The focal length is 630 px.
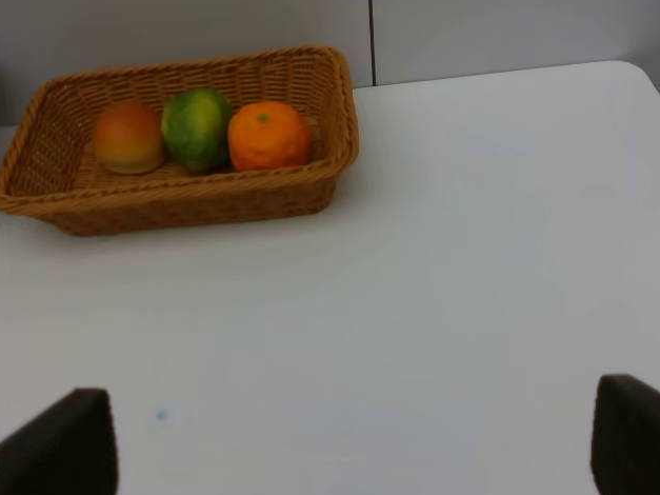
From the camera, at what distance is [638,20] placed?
2.078 feet

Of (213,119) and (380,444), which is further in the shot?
(213,119)

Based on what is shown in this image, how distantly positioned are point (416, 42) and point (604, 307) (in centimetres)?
32.9

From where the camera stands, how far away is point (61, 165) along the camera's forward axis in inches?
23.28

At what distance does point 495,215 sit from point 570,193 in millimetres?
68

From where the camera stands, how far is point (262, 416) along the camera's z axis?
0.42 metres

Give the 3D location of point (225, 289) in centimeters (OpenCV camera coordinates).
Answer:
(-8.2, 3.3, 49.8)

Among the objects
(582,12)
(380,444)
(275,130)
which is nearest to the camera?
(380,444)

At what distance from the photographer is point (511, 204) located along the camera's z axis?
533 mm

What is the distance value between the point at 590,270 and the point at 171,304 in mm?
318

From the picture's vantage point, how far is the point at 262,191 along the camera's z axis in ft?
1.63

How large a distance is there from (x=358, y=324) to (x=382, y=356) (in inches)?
1.28

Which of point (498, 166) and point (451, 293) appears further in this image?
point (498, 166)

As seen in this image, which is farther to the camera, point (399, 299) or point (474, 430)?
point (399, 299)

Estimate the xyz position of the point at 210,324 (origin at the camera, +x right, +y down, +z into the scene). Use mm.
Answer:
(-90, 58, 476)

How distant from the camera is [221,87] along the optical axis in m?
0.62

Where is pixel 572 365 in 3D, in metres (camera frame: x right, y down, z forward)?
(0.160, 0.078, 0.422)

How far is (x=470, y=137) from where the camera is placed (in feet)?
1.97

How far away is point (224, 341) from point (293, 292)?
6.5cm

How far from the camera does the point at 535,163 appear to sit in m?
0.57

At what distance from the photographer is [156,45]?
0.64m

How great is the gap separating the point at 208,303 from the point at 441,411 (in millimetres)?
194

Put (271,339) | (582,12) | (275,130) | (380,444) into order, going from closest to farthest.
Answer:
(380,444) < (271,339) < (275,130) < (582,12)
